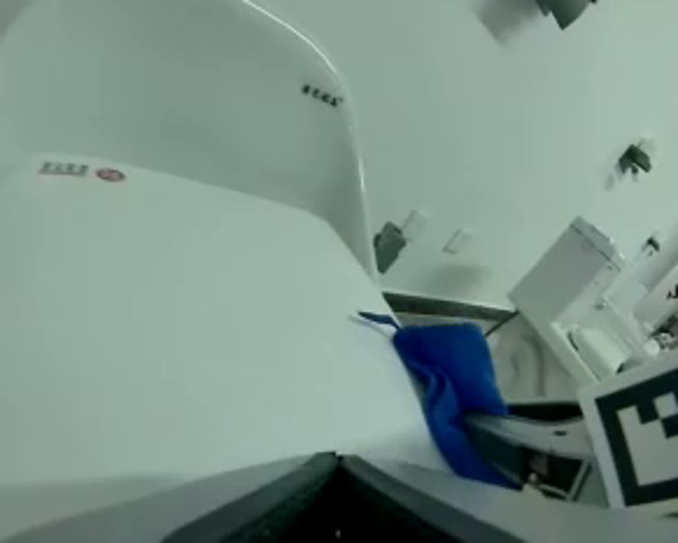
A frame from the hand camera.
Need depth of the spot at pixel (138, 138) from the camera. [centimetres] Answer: 27.7 cm
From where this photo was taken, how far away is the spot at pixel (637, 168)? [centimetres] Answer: 129.9 cm
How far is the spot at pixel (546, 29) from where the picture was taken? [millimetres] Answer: 714 mm
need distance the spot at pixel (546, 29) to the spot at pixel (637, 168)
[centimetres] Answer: 103.0 cm
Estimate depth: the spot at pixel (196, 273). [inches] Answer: 9.1 in
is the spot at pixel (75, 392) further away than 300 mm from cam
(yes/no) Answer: no
